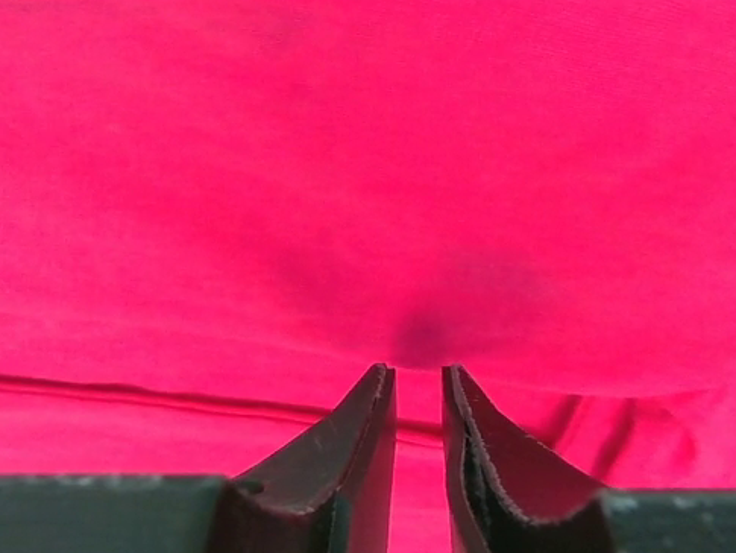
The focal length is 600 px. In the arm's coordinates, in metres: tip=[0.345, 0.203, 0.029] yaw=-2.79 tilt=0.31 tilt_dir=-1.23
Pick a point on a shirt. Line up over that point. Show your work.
Shirt: at (410, 157)
Where the gripper would land: (416, 333)
Offset right in the image ~ -0.001 m
Offset up in the image ~ 0.052 m
Image right, in the arm's axes = (cos(yaw), sin(yaw)) = (cos(-2.79), sin(-2.79)) = (-0.939, -0.344)
Image up, in the arm's axes = (-sin(yaw), cos(yaw)) = (0.344, -0.939)
Move = offset right * image right + offset up * image up = -0.001 * (-0.939, -0.344) + 0.052 * (0.344, -0.939) = (0.019, -0.048) m
New position = tip + move = (0.345, 0.203) + (0.019, -0.048) = (0.364, 0.155) m
Distance to move = sqrt(0.019**2 + (-0.048)**2) = 0.052 m
Lined up to begin with (within 0.02 m)? 0.052 >= 0.02, so no
